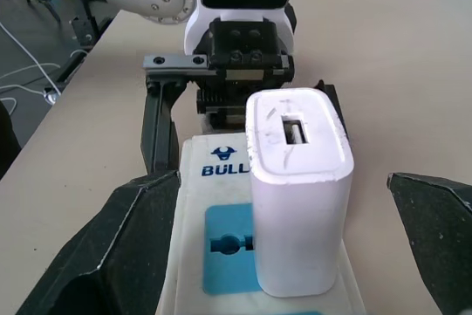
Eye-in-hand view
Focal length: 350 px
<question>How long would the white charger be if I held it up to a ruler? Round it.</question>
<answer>6 cm.</answer>
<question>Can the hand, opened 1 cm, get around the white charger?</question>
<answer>No.</answer>
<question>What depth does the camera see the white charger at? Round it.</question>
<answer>8 cm.</answer>
